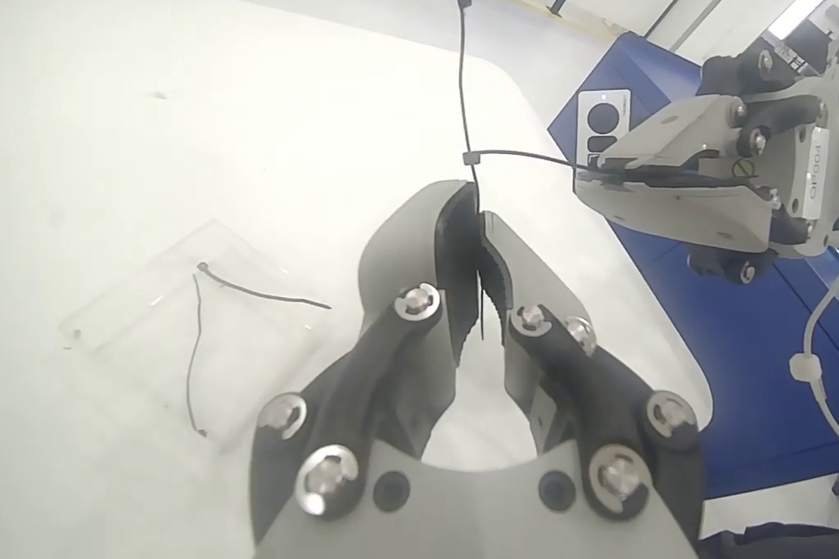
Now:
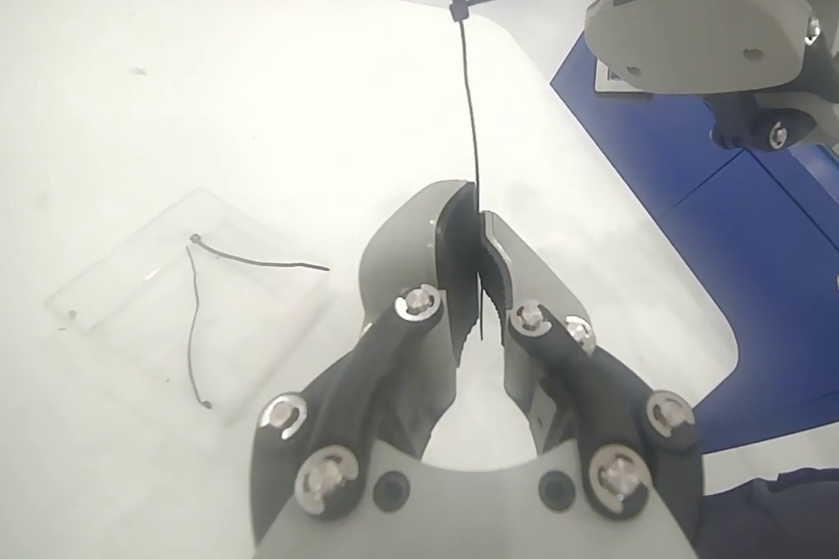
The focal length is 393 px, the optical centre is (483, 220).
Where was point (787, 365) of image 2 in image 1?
[759, 420]
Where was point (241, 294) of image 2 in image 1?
[242, 323]
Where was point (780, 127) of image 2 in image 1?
moved
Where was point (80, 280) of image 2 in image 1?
[89, 300]
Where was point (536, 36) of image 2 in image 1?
[536, 80]
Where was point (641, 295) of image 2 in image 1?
[622, 344]
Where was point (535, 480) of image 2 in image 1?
on the gripper
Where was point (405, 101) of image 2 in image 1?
[410, 141]
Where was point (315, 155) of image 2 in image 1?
[322, 190]
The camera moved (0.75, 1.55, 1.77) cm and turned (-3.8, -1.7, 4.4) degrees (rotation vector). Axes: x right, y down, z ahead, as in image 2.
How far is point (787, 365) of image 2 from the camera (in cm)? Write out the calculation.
Same point in image 1: (759, 420)
Lens distortion: too large to triangulate
Depth by eye ~ 44.5 cm
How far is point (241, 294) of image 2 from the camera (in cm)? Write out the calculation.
Same point in image 1: (242, 323)
Lens distortion: small
Without the rotation = (242, 323) rotated by (3.8, 1.7, -4.4) degrees = (269, 311)
Shift in x = 269 - 241 = 28 px
Pixels from centre = 269 - 483 = -214 px
Depth = (focal length * move right - pixels from centre * move ahead) / shift = (393 * 0.75 - (-214) * 1.77) / 28 = (294.75 - (-378.78)) / 28 = 673.53 / 28 = 24.1 cm
